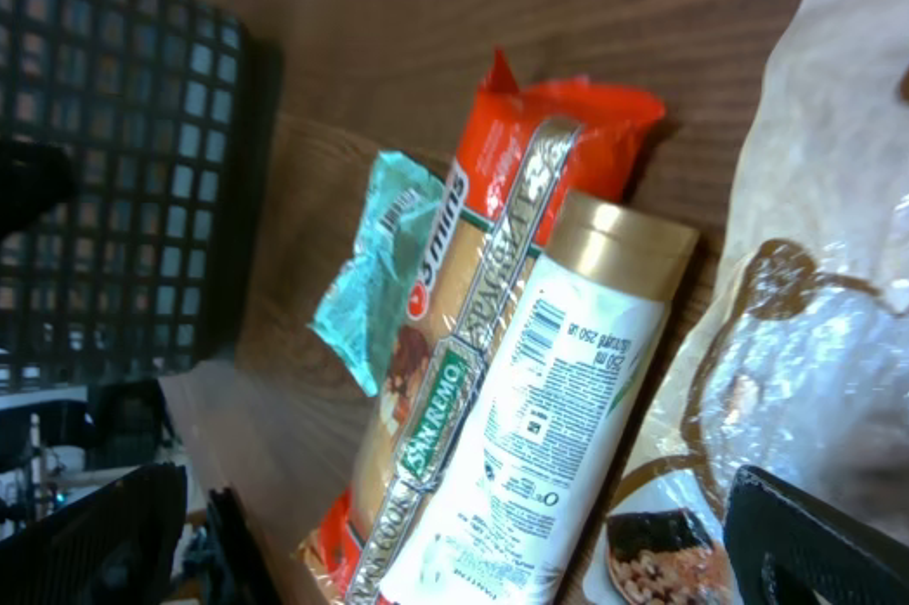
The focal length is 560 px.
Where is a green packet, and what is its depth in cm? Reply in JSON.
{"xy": [361, 309], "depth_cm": 33.0}
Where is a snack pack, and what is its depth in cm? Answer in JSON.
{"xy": [554, 134], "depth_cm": 21.7}
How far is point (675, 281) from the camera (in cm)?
19.0
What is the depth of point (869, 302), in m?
0.146
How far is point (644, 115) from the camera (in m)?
0.204
